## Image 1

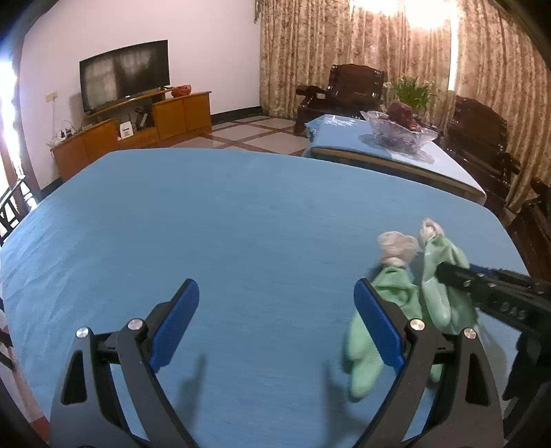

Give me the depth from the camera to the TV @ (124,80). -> I'd say 145.8 cm.
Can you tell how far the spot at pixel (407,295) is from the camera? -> Around 16.2 cm.
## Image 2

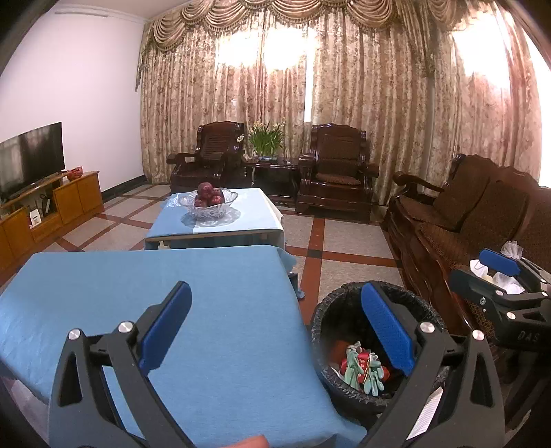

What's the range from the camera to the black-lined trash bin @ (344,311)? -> Roughly 48.2 cm from the viewpoint.
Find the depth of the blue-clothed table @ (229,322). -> The depth is 42.6 cm.
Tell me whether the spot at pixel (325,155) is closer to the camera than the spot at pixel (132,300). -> No.
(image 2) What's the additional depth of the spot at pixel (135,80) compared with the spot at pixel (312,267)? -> 114.9 cm farther.
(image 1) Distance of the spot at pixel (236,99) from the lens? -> Roughly 304.0 cm.
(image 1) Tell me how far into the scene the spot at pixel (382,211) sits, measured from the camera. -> That's 29.9 cm.
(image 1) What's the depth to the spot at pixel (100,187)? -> 37.4 cm.
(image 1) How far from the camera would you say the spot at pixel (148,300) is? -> I'd estimate 17.8 cm.
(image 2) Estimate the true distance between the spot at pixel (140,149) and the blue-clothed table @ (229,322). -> Best guess: 413.8 cm.
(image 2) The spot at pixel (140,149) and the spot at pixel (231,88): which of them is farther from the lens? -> That would be the spot at pixel (140,149).
